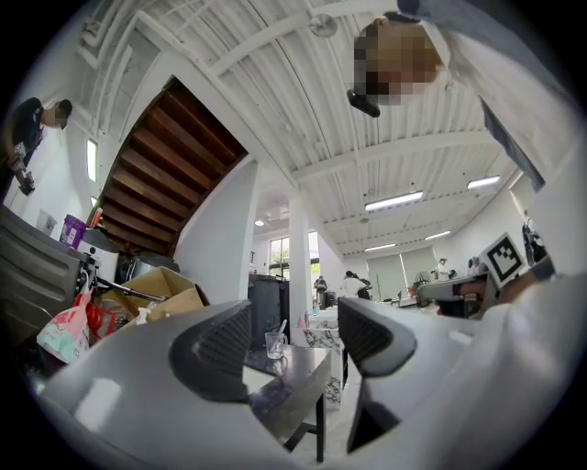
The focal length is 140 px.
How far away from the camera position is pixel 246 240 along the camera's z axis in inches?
47.43

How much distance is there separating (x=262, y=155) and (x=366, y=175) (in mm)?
1706

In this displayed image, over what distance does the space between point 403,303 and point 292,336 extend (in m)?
5.388

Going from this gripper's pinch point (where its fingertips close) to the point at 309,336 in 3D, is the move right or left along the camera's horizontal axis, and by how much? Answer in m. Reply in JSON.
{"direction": "right", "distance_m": 0.120}

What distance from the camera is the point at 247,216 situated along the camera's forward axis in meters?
1.300

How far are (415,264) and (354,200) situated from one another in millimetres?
3589

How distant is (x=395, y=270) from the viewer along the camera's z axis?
4.170 meters

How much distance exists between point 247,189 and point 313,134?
108.1cm

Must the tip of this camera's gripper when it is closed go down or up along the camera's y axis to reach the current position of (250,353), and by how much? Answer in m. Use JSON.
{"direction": "down", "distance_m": 0.485}

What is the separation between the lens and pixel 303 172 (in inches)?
77.51

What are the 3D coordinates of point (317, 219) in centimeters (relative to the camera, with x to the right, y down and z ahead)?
(52.8, -31.3, 315.5)

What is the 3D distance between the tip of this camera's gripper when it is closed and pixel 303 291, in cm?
166.1

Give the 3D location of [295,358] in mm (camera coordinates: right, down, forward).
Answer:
(3, 513, 453)

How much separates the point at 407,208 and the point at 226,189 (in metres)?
3.755

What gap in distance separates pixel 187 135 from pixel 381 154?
2.390 metres

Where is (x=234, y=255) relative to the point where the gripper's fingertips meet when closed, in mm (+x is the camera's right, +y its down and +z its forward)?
(-550, 146, 1061)

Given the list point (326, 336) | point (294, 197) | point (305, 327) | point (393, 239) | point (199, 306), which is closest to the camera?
point (199, 306)

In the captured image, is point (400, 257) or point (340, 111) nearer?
point (340, 111)

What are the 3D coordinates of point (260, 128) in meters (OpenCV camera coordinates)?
(-0.381, -1.170, 1.311)

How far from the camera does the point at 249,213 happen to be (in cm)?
131.2

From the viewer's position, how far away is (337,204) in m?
2.875

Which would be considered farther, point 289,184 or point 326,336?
point 289,184

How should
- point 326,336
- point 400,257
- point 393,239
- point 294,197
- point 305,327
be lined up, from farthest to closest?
1. point 400,257
2. point 393,239
3. point 294,197
4. point 305,327
5. point 326,336

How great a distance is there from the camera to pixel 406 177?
2067 millimetres

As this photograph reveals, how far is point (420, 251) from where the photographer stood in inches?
152.30

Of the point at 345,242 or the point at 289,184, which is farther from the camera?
the point at 345,242

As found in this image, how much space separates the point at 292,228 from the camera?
6.745 ft
